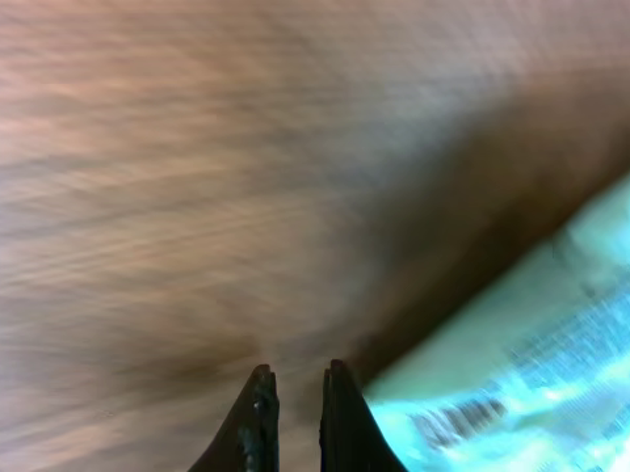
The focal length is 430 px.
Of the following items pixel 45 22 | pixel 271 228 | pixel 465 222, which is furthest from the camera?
pixel 465 222

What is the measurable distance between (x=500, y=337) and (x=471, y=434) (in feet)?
0.089

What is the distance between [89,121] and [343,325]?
0.078m

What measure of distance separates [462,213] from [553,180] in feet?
0.120

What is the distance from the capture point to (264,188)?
0.100 meters

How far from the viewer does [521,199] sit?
0.133 metres

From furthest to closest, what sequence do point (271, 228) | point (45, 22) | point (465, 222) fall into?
point (465, 222) > point (271, 228) > point (45, 22)

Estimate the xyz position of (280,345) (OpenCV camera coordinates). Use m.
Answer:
(-0.009, 0.028, 0.109)

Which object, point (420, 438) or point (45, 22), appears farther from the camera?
point (420, 438)

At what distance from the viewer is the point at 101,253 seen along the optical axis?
0.292ft

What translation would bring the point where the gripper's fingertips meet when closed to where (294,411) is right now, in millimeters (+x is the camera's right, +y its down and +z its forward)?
(-2, 13, 19)

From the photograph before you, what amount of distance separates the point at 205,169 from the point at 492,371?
0.087 metres

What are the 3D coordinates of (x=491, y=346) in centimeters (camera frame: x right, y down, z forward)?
(4.6, 2.9, 11.2)

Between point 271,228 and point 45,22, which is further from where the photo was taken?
point 271,228

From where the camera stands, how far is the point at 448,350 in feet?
0.375

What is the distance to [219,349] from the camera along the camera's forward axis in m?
0.103

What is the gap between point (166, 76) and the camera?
8.8 cm

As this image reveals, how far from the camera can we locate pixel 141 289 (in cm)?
9.3

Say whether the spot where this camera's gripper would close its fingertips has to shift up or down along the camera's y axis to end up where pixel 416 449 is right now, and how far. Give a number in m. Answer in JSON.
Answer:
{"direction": "down", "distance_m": 0.022}

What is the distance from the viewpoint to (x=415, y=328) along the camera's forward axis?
126 mm

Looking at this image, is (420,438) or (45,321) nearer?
(45,321)

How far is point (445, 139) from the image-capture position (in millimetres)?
118

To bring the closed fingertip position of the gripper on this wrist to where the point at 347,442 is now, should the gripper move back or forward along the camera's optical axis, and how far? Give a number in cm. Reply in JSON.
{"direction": "back", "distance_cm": 3.1}

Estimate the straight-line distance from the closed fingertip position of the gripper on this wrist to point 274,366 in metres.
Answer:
0.016

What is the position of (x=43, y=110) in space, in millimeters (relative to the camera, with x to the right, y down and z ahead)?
(-53, -24, 80)

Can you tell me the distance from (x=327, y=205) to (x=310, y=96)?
0.087 feet

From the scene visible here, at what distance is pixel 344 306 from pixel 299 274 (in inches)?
0.64
